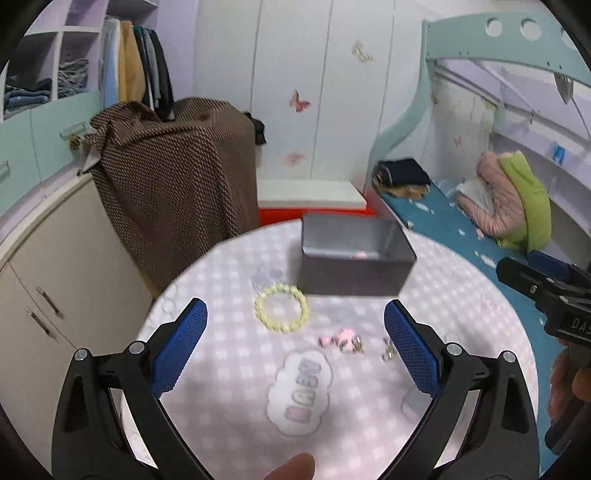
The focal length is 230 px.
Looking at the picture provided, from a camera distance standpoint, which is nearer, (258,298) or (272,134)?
(258,298)

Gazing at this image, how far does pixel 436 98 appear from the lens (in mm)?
1105

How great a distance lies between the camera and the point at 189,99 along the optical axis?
91.4cm

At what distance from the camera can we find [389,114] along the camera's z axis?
1.20m

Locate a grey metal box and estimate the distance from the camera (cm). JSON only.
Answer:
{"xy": [352, 258], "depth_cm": 24.5}

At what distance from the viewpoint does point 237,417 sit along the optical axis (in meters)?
0.15

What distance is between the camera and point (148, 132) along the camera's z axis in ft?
1.64

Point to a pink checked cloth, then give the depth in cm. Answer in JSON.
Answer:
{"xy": [229, 387], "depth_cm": 17.7}

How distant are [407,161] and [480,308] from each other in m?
1.22

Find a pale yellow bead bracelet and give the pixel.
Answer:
[281, 309]

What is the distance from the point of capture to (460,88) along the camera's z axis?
103.0cm

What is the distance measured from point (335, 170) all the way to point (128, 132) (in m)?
1.19

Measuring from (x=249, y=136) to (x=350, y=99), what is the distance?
719mm

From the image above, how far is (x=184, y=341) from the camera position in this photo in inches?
3.19

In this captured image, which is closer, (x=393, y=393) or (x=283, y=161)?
(x=393, y=393)

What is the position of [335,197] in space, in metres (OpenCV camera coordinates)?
(0.221, -0.224, 1.232)

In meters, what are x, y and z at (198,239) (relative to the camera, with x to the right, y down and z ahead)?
(-0.302, 0.004, 0.657)

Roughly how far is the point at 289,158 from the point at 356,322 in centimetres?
124.2

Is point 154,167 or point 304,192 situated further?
point 304,192

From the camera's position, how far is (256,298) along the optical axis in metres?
0.27
